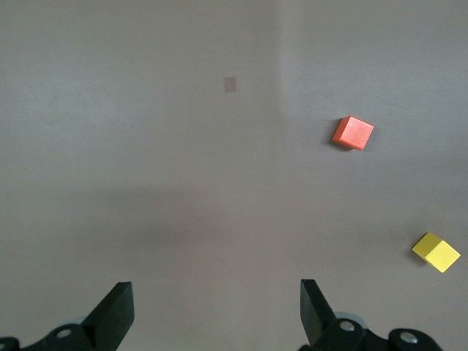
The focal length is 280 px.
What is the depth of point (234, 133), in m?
0.578
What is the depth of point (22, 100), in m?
0.586
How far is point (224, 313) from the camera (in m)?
0.632
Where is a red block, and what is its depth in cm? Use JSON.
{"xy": [353, 131], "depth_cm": 52.2}
